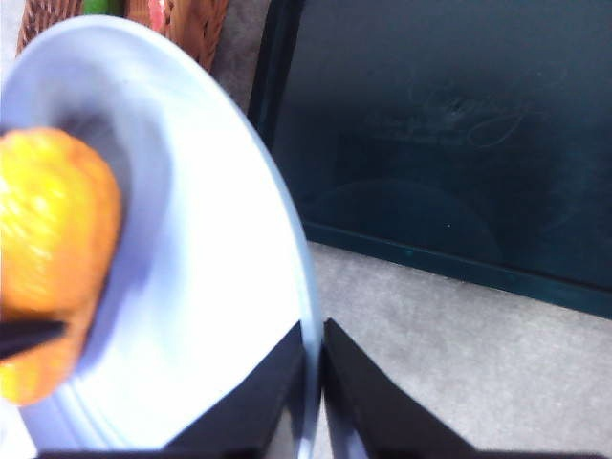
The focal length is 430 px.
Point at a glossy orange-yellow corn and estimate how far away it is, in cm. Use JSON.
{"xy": [49, 239], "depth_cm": 14.8}
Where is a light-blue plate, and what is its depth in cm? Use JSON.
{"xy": [209, 287], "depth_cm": 14.9}
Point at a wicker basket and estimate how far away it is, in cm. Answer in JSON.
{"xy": [190, 25], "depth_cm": 26.9}
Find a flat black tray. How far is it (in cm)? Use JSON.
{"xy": [459, 134], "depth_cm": 21.6}
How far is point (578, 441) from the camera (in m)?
0.18
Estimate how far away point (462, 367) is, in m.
0.21
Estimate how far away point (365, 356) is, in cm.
9.6
